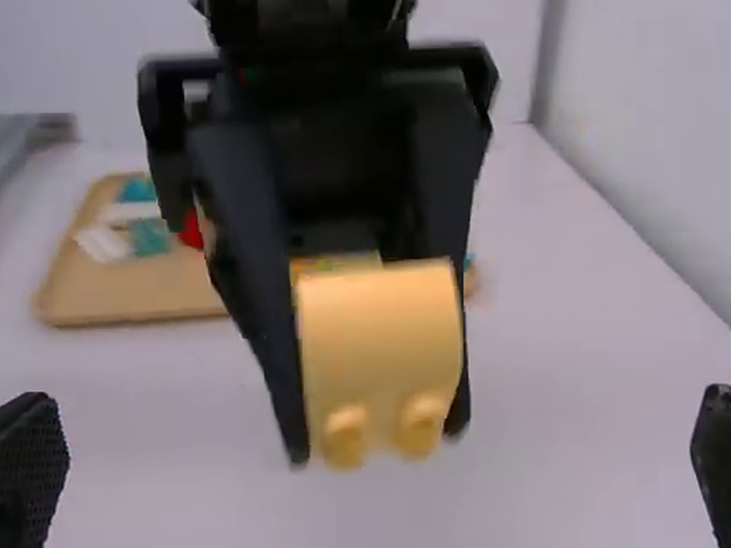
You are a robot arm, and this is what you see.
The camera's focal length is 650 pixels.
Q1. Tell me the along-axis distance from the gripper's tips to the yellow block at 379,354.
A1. roughly 2.8 cm

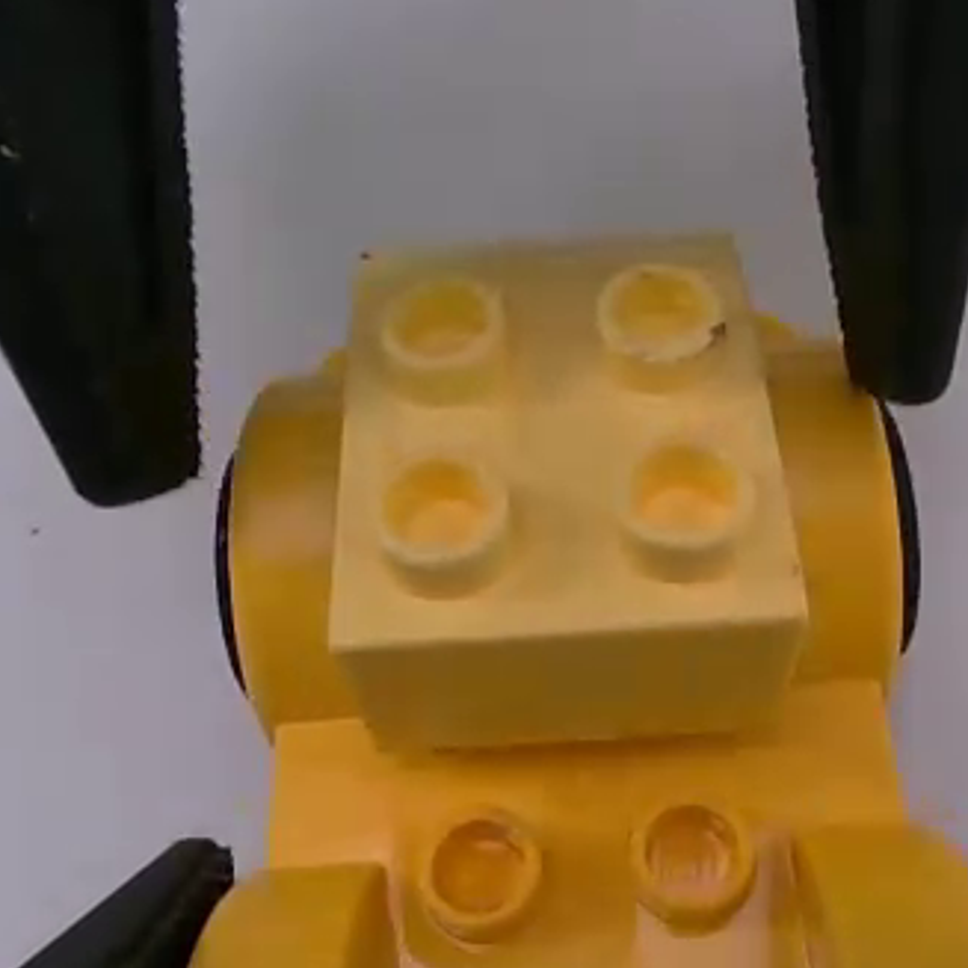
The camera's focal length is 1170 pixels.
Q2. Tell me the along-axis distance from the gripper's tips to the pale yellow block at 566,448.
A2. roughly 0.7 cm

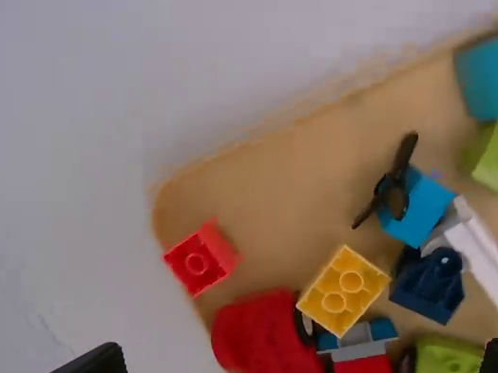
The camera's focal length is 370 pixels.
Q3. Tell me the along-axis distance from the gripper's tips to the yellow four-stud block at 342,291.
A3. roughly 10.4 cm

